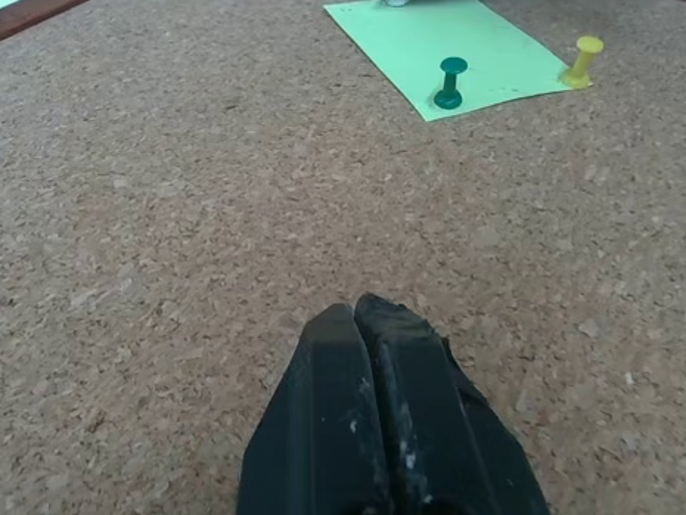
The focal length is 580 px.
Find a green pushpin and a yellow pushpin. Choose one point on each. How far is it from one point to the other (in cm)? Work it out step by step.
Green pushpin: pixel (449, 98), depth ≈ 15.8 cm
Yellow pushpin: pixel (590, 46), depth ≈ 15.5 cm
Difference across the image ≈ 4.0 cm
Depth difference = 15.8 - 15.5 = 0.3 cm
Straight-line distance = √(difference across the image² + depth difference²) = √(4.0² + 0.3²) = 4.0 cm
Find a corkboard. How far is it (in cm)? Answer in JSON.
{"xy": [118, 202], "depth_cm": 13.7}
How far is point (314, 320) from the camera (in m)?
0.094
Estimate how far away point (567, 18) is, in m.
0.192
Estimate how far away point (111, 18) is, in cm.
20.8
